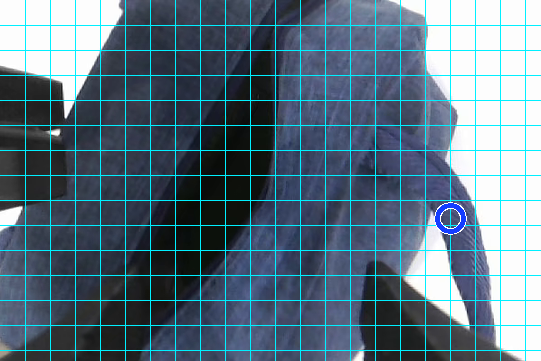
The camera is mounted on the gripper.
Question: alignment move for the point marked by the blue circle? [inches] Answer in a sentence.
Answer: For a straight-on approach to the point marked by the blue circle, shift the end effector 2.6 inches right and 0.4 inches up.

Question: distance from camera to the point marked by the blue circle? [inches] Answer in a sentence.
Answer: From the viewpoint of this photo, the point marked by the blue circle is 5.6 inches away.

